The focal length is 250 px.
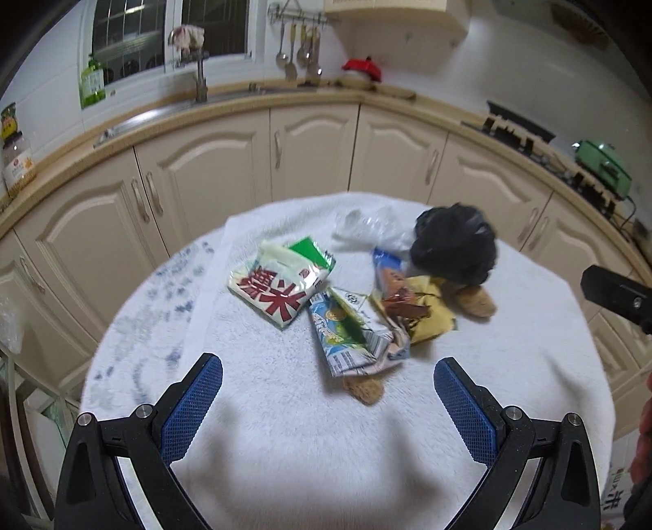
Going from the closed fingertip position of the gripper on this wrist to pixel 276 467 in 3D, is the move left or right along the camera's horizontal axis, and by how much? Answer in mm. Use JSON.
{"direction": "left", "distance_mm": 34}

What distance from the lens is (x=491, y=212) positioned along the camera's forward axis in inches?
30.17

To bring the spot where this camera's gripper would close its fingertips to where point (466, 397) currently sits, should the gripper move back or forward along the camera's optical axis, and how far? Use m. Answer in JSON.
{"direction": "back", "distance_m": 0.050}

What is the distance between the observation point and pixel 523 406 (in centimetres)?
16.5

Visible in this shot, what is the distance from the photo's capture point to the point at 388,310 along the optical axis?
0.183 metres

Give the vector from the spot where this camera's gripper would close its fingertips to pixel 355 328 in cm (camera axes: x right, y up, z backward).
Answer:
(1.9, 0.4, -5.5)

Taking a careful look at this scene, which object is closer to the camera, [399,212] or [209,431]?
[209,431]

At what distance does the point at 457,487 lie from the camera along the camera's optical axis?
0.126m

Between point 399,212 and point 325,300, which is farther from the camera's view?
point 399,212

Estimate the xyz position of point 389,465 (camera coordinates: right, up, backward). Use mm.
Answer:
(41, -120, -140)

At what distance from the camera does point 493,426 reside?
6.2 cm

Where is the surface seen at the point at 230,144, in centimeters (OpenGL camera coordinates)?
(-30.3, 43.5, -67.0)

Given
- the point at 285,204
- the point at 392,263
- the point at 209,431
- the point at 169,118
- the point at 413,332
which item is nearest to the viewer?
the point at 209,431

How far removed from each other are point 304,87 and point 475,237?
4.260 feet

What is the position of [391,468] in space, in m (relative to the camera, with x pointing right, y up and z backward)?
(0.042, -0.122, -0.139)

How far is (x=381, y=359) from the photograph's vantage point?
169 millimetres

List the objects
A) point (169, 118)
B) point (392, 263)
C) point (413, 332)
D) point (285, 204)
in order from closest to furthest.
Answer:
point (413, 332), point (392, 263), point (285, 204), point (169, 118)

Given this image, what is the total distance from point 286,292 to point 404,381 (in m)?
0.119

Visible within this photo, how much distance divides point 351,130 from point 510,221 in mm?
738

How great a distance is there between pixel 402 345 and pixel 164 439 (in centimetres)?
15.2

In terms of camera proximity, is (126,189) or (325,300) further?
(126,189)

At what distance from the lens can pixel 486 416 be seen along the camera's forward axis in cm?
6.7

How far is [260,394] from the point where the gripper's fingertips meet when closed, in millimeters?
75

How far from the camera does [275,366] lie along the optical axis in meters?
0.185

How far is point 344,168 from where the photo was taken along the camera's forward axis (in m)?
1.099

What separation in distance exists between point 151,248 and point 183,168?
269mm

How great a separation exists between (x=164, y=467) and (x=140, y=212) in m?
0.781
